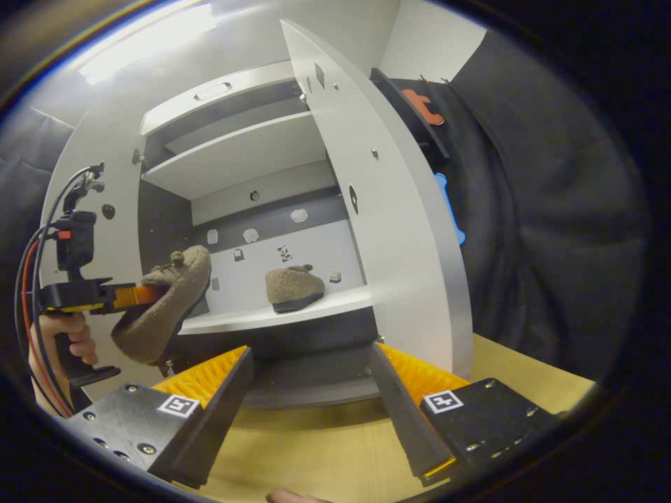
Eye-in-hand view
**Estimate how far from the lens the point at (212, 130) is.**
Roughly 51.9 centimetres.

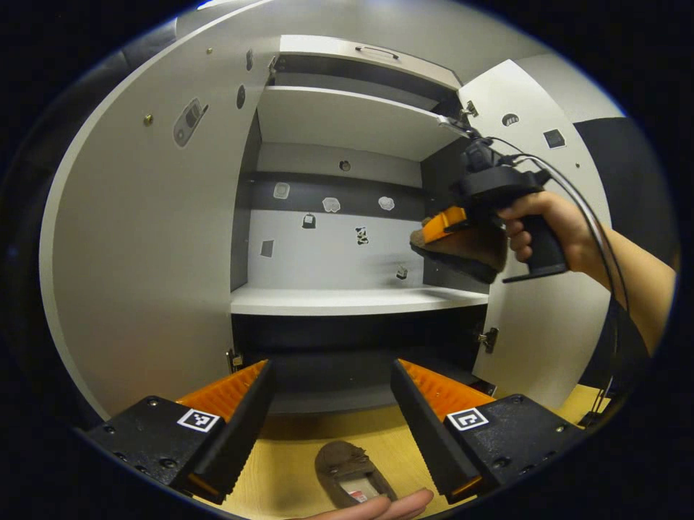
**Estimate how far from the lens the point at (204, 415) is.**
Roughly 5.8 centimetres.

